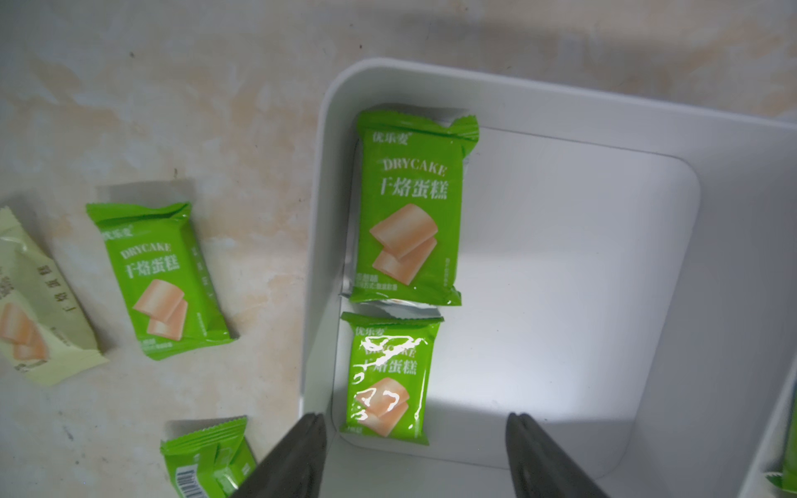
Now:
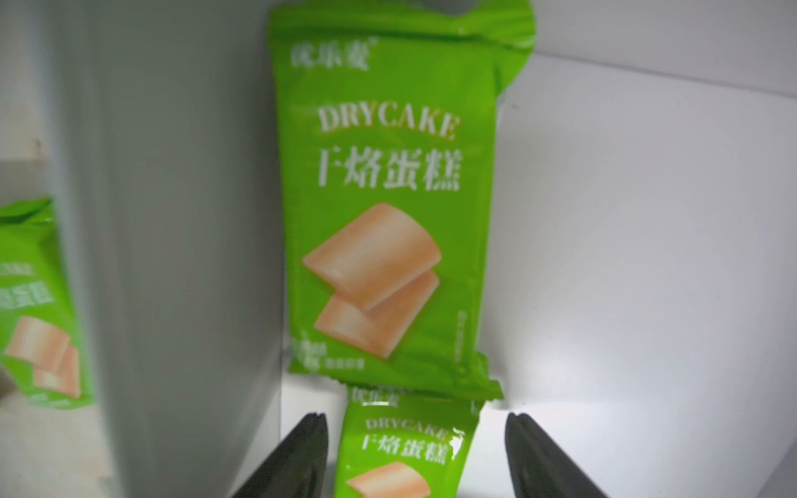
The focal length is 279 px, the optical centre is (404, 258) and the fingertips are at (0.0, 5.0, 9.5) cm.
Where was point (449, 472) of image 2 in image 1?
[419, 378]
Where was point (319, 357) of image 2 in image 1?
[373, 283]
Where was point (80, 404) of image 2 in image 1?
[178, 347]
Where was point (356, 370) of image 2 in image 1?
[392, 290]
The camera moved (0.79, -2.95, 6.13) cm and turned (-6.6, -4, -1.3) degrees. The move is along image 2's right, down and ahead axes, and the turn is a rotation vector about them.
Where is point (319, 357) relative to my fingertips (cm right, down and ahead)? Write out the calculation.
In image 1: (373, 283)
Lens distortion: small
Without the rotation = (373, 283) rotated by (6.6, 4, 1.3) degrees = (393, 250)
Disparity in y = 250 − 357 = -107 px
Pixels from centre = 250 − 258 = -8 px
Depth = (focal length × move down − pixels from centre × move ahead) ÷ disparity = (279 × (-2.95) − (-8) × 6.13) ÷ (-107) = (-823.05 − (-49.04)) ÷ (-107) = -774.01 ÷ (-107) = 7.2 cm
Right of the camera ≈ -2.2 cm
Down from the camera ≈ 2.4 cm
Offset = (right, down, depth) − fingertips = (-2.2, 2.4, 7.2) − (0.0, 5.0, 9.5) = (-2.2, -2.6, -2.3) cm
Between the fingers? no
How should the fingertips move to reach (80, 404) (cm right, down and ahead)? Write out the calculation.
In image 1: (178, 347)
Lens distortion: small
Without the rotation = (178, 347) rotated by (6.6, 4, 1.3) degrees = (213, 305)
Disparity in x = 213 − 80 = 133 px
Pixels from centre = 213 − 404 = -191 px
Depth = (focal length × move right − pixels from centre × move ahead) ÷ disparity = (279 × 0.79 − (-191) × 6.13) ÷ 133 = (220.41 − (-1170.83)) ÷ 133 = 1391.24 ÷ 133 = 10.5 cm
Right of the camera ≈ -12.3 cm
Down from the camera ≈ 5.1 cm
Offset = (right, down, depth) − fingertips = (-12.3, 5.1, 10.5) − (0.0, 5.0, 9.5) = (-12.3, 0.1, 1.0) cm
Between the fingers? no
